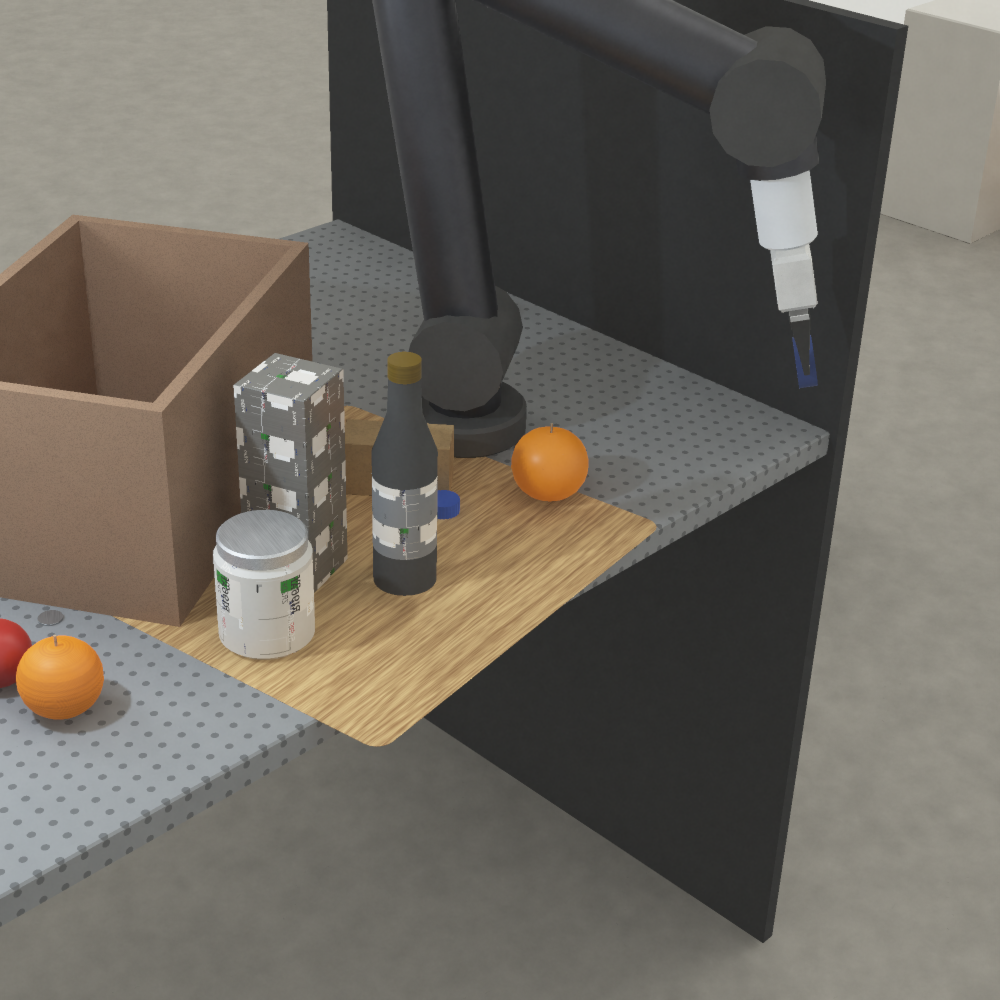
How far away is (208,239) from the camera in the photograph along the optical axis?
1.769 meters

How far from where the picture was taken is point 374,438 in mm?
1739

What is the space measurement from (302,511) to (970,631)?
1700 mm

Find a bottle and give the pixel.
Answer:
(404, 486)

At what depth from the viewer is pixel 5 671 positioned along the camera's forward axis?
1.445m

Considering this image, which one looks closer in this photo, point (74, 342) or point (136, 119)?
point (74, 342)

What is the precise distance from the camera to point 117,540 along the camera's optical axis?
1522 mm

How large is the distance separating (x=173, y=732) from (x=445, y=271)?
576 mm

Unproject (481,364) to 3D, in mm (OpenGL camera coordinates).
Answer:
(-19, 140, -1778)

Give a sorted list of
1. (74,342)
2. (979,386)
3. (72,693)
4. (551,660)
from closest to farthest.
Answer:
(72,693) → (74,342) → (551,660) → (979,386)

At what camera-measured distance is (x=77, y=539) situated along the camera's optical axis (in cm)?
153.2

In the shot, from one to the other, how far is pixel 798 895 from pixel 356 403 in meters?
0.977

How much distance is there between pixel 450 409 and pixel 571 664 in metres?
0.668

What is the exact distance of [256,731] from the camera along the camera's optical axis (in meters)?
1.432

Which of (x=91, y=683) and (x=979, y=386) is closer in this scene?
(x=91, y=683)

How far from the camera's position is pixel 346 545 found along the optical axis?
64.86 inches

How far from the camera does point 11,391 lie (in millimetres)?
1467

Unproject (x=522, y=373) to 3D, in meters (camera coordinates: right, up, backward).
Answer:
(0.026, 0.147, -2.006)

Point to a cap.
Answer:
(447, 504)
